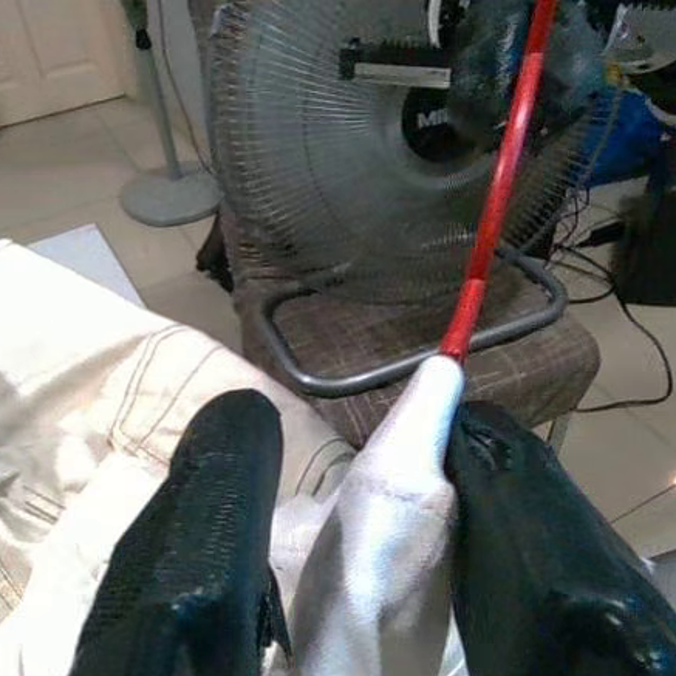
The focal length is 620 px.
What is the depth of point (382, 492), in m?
0.079
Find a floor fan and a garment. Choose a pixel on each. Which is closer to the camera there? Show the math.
Floor fan: at (389, 139), depth ≈ 62.8 cm
Garment: at (373, 621), depth ≈ 7.9 cm
Comparison: 7.9 < 62.8
Closer to the camera: garment
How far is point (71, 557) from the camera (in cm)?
28.2
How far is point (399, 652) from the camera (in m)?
0.083
